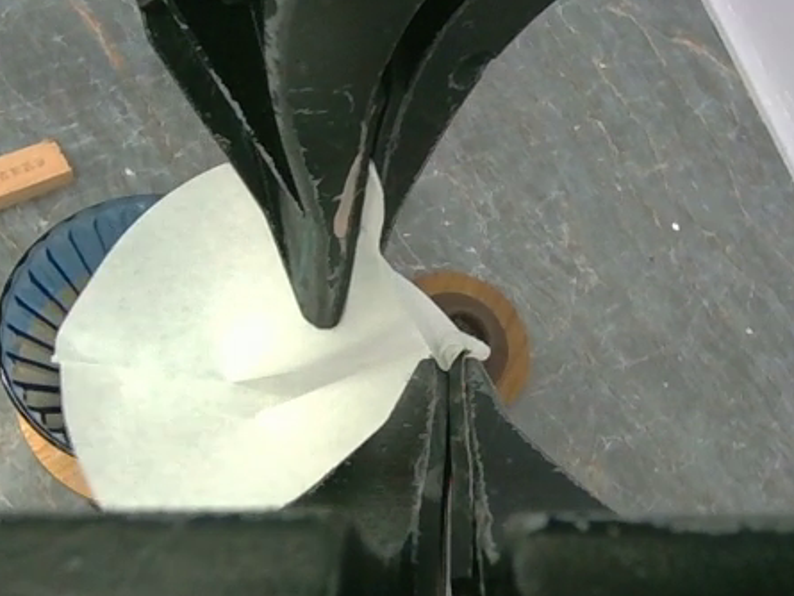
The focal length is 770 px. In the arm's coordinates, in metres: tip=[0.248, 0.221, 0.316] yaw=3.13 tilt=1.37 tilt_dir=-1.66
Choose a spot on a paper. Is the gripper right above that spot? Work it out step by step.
Paper: pixel (223, 398)
Spot straight below the gripper: (254, 565)
Error right in the picture ≈ -0.039 m
Error up in the picture ≈ 0.007 m
Picture right, in the arm's axes = (cos(yaw), sin(yaw)) = (cos(3.13), sin(3.13)) = (-1.000, 0.012)
Picture up, in the arm's axes = (-sin(yaw), cos(yaw)) = (-0.012, -1.000)
Move = error right × picture right + error up × picture up = -0.039 × (-1.000, 0.012) + 0.007 × (-0.012, -1.000) = (0.039, -0.007) m
Target = tip + move = (0.248, 0.221) + (0.039, -0.007) = (0.287, 0.214) m
Distance to move = √(0.039² + (-0.007)²) = 0.040 m
Lined up (within 0.02 m)? 0.040 ≥ 0.02, so no
